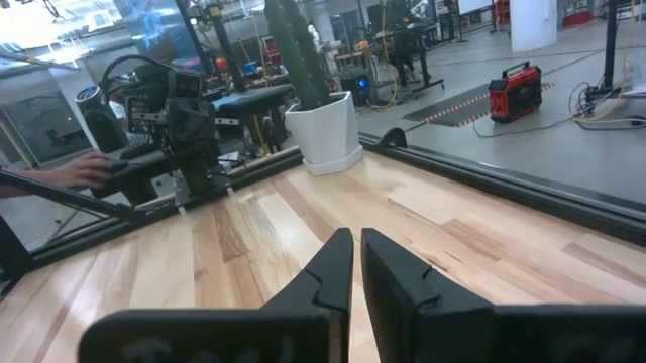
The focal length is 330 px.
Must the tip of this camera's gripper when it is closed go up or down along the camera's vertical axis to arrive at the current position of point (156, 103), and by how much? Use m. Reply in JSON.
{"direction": "up", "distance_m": 0.146}

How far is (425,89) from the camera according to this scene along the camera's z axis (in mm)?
4270

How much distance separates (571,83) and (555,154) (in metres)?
1.659

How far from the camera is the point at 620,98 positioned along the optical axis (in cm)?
264.9

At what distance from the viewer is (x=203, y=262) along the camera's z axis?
18.33 inches

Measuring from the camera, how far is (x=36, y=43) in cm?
353.7

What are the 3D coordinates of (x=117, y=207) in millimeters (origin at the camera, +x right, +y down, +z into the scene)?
(-411, 48, 647)

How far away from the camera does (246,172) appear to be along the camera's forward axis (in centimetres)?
73.5

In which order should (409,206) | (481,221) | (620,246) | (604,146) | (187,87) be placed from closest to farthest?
(620,246)
(481,221)
(409,206)
(187,87)
(604,146)

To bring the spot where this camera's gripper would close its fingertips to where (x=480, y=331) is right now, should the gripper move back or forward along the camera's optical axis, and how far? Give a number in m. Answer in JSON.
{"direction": "back", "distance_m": 0.069}

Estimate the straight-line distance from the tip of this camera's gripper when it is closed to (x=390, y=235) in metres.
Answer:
0.315

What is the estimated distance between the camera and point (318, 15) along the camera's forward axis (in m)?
3.883

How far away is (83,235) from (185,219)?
214 mm

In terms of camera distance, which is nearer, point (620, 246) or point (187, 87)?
point (620, 246)

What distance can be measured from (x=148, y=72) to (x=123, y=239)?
1.034 feet

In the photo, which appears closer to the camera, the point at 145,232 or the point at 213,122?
the point at 213,122

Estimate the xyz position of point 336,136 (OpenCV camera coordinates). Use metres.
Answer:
(0.024, -0.090, 0.631)

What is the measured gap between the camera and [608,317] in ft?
0.114

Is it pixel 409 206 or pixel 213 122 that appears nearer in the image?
pixel 409 206

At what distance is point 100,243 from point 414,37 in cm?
426.5

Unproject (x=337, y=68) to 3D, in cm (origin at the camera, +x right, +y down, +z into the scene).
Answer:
(17.5, -147.1, 417.1)

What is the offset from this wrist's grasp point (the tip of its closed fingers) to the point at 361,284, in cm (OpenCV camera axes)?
(2.9, 8.8, 23.4)

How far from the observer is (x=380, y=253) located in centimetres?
8.4

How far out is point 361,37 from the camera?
4059 millimetres

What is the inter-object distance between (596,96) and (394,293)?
3598mm

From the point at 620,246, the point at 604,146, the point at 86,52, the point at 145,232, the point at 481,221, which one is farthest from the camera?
the point at 86,52

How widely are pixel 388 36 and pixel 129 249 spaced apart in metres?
4.067
